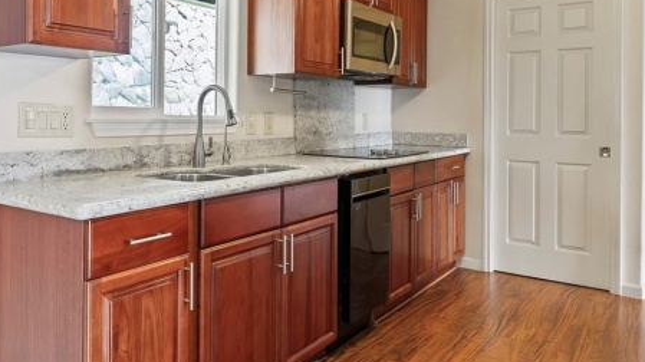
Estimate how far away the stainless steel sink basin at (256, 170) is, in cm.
251.8
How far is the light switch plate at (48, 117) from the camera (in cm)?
204.3
